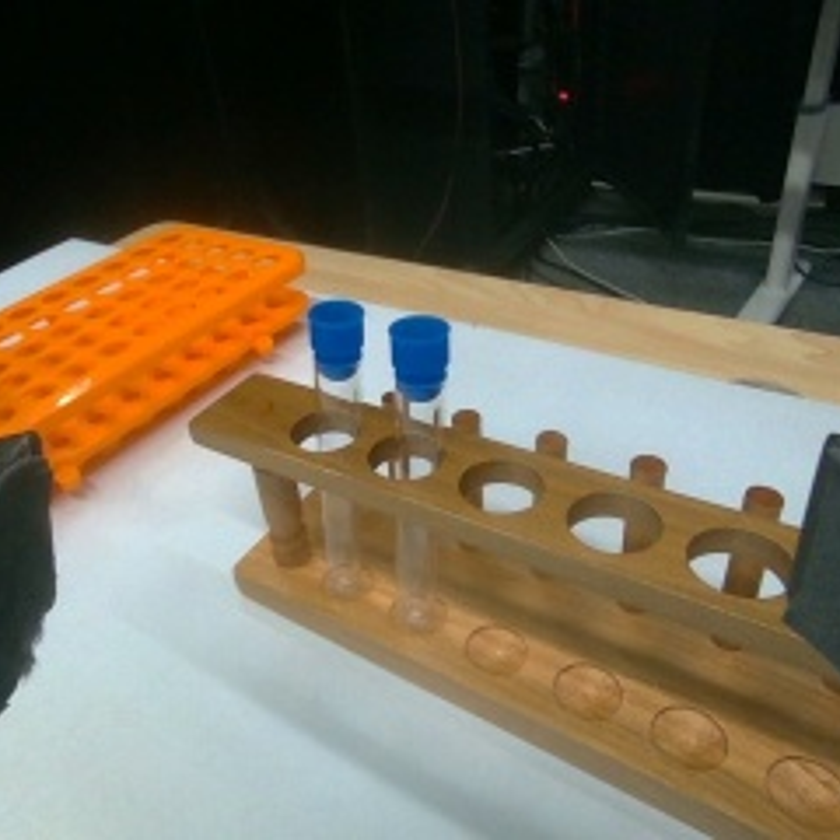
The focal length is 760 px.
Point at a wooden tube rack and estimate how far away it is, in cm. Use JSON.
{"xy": [638, 666], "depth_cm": 23.3}
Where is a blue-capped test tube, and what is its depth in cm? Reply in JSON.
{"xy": [418, 334], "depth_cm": 19.8}
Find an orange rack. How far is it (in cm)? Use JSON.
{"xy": [78, 362], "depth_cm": 37.7}
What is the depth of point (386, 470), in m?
0.233
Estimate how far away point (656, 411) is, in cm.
35.7
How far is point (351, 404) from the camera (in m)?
0.228
